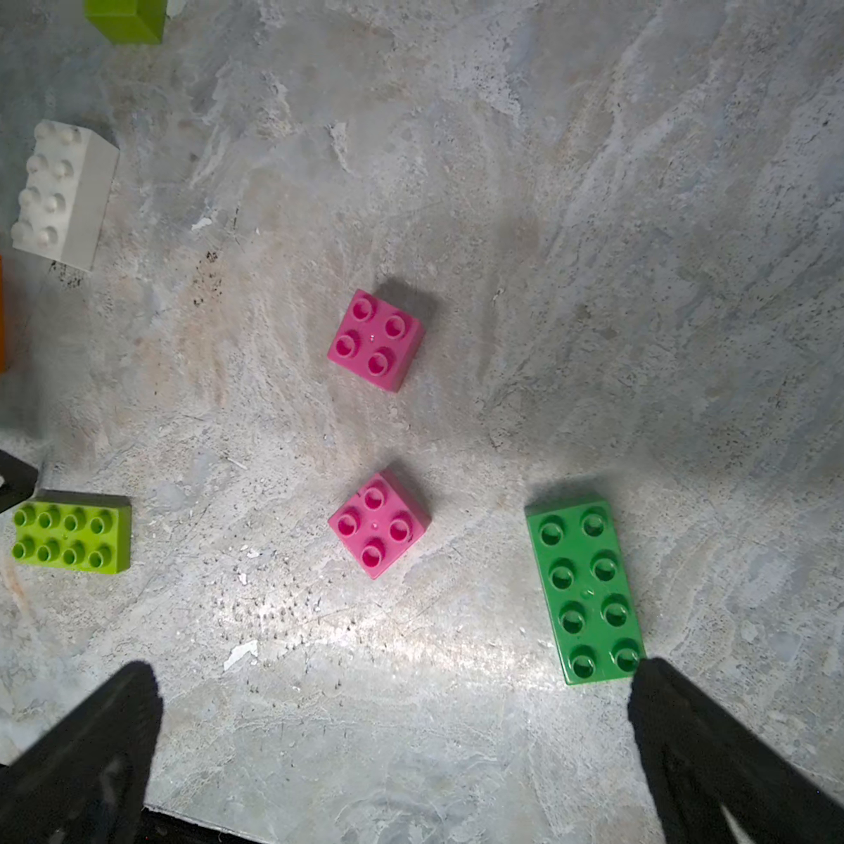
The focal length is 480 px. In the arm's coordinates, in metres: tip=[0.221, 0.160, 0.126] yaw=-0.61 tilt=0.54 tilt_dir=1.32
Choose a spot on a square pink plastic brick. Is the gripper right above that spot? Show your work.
Square pink plastic brick: at (378, 523)
Going straight down, the gripper lands at: (445, 547)
Error right in the image: about -0.027 m
Error up in the image: about 0.012 m
Image right, in the arm's axes = (cos(yaw), sin(yaw)) = (cos(-0.61), sin(-0.61)) = (0.820, -0.573)
Image up, in the arm's axes = (-sin(yaw), cos(yaw)) = (0.573, 0.820)
Move = error right * image right + error up * image up = -0.027 * (0.820, -0.573) + 0.012 * (0.573, 0.820) = (-0.015, 0.025) m
Goal = tip + move = (0.221, 0.160) + (-0.015, 0.025) = (0.206, 0.185) m
Length of the move = sqrt((-0.015)^2 + 0.025^2) = 0.029 m
Lined up (within 0.02 m)? 0.029 >= 0.02, so no
